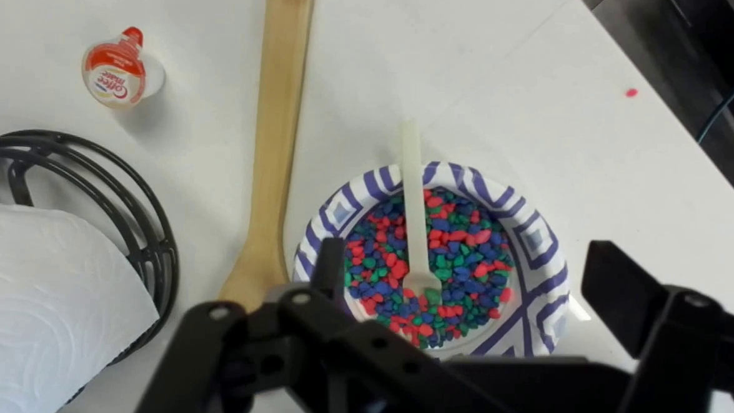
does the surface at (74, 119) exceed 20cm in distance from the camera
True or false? true
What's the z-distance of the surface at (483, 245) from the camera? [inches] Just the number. 10.1
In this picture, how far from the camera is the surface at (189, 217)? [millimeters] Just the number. 299
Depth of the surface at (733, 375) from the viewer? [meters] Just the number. 0.111
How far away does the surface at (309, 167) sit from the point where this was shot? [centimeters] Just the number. 27.6
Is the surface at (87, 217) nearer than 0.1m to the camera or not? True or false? false
